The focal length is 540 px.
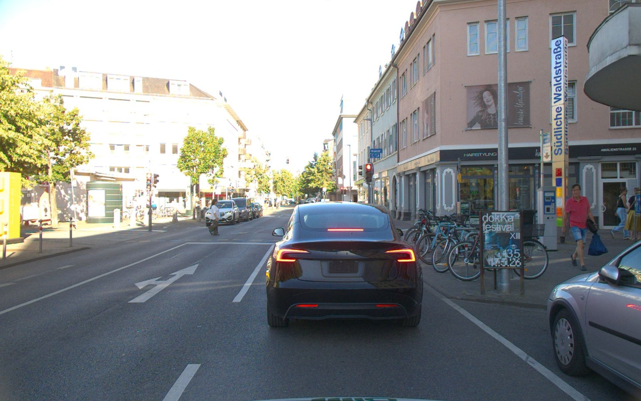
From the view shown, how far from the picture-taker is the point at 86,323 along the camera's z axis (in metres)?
6.79

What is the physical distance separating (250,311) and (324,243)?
2.32 m

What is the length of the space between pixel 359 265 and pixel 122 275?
7.20 metres

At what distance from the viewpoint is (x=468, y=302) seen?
7.92 m

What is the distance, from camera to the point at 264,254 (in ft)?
48.6

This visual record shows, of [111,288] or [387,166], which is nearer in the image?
[111,288]

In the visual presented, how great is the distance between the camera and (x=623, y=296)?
3991mm

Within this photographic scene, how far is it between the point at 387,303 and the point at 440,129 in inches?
901

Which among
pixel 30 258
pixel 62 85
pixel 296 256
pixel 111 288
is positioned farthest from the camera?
pixel 62 85

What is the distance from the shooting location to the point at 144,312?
289 inches

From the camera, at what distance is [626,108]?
14126mm

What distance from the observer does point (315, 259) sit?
5718 millimetres

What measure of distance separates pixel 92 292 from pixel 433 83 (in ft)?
76.9

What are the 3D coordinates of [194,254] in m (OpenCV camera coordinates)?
(-3.76, 1.56, 15.42)

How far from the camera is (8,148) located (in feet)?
66.9

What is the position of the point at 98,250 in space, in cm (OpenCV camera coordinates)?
(-763, 170, 1807)

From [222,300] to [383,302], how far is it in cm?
336

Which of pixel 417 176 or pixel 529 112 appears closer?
pixel 529 112

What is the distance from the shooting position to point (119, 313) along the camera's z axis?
7.33 m

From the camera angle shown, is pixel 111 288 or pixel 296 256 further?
pixel 111 288

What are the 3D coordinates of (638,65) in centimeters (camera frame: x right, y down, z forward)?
(555, -223, 958)

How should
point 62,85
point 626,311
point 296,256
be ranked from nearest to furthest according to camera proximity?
point 626,311
point 296,256
point 62,85

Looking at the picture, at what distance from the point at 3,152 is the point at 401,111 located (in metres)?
25.8
